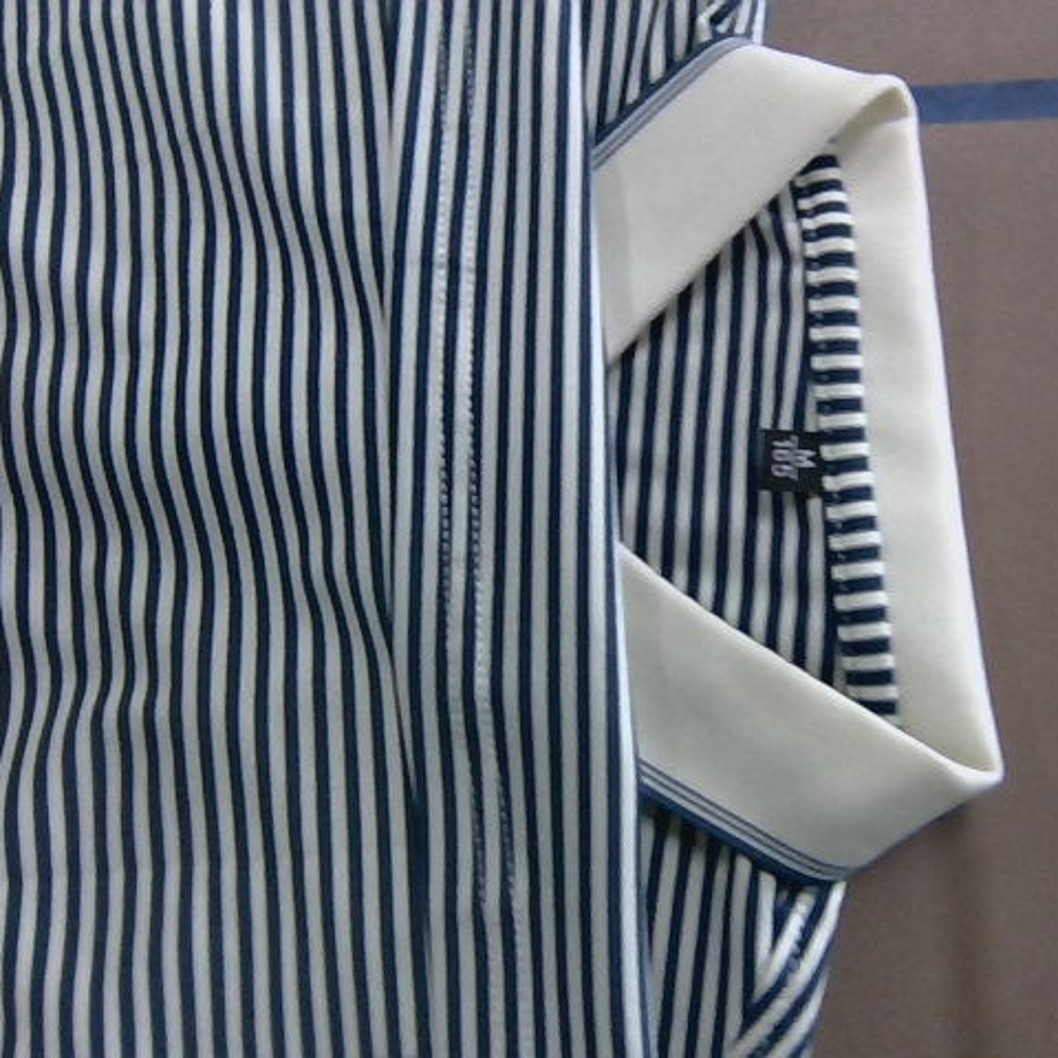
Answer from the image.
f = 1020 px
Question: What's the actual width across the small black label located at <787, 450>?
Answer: It's about 1.3 centimetres across.

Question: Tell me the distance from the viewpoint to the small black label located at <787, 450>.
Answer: 22.9 centimetres or so.

